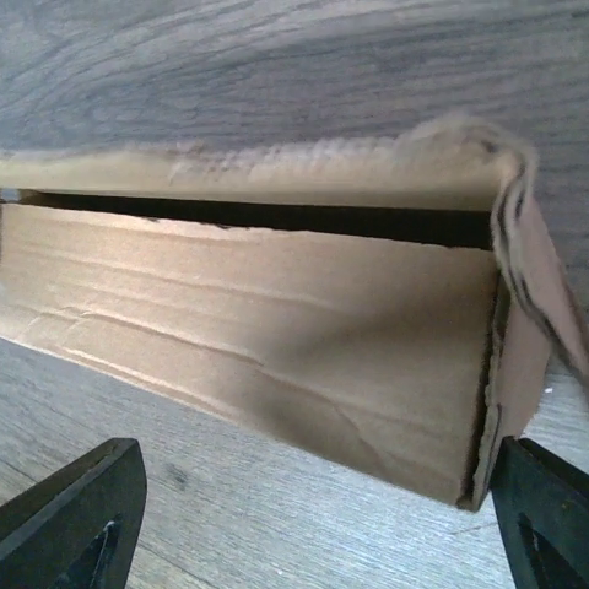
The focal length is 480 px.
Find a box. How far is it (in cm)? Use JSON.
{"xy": [358, 300], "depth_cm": 10.2}
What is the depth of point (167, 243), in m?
0.131
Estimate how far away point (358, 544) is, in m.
0.198
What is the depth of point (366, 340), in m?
0.101
